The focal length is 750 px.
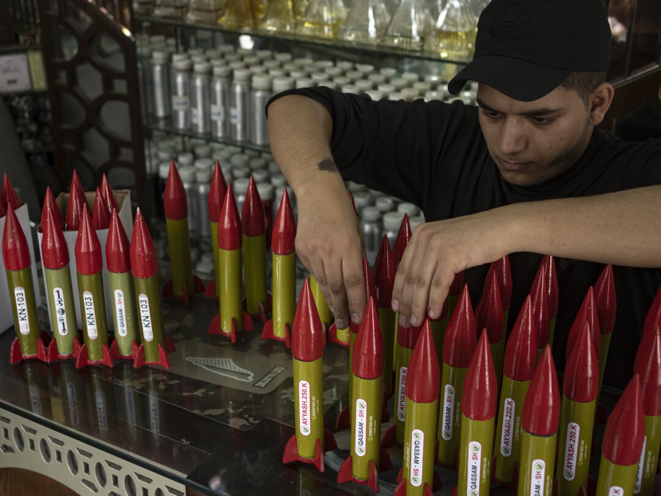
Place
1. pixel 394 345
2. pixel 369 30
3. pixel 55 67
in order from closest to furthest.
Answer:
1. pixel 394 345
2. pixel 369 30
3. pixel 55 67

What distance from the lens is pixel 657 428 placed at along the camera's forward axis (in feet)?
2.96

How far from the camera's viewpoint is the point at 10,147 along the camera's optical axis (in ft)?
7.95

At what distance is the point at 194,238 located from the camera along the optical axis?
8.97 ft

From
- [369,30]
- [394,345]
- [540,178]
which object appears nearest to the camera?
[394,345]

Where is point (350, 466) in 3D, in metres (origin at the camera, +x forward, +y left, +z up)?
(1.00, -0.03, -0.29)

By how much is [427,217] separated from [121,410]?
82 centimetres

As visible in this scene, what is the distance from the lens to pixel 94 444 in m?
1.11

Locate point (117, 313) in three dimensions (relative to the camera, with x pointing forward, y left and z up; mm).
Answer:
(1254, 355, -109)

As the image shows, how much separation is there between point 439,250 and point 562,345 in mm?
494

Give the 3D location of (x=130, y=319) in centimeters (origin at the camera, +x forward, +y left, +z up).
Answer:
(126, 33, -12)

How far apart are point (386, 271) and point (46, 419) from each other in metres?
0.57

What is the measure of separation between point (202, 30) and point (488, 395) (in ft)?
6.91

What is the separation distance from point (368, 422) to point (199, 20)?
6.41ft

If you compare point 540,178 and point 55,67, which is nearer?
point 540,178

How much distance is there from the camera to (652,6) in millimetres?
1794

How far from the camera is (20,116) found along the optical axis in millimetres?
2945

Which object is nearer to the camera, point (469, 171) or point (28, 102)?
point (469, 171)

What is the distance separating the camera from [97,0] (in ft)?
8.42

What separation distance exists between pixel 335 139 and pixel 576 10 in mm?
542

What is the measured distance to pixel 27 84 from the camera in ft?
9.29

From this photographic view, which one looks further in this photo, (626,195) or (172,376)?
(172,376)

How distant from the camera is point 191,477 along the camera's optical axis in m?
1.01
